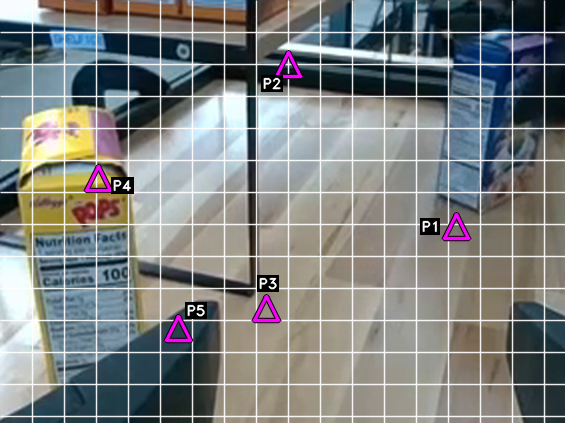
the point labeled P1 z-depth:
46.1 centimeters
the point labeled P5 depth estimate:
9.4 centimeters
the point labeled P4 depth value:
24.5 centimeters
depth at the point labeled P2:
77.2 centimeters
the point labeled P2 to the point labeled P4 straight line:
55.6 centimeters
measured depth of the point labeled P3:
37.5 centimeters
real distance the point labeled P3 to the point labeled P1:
16.6 centimeters
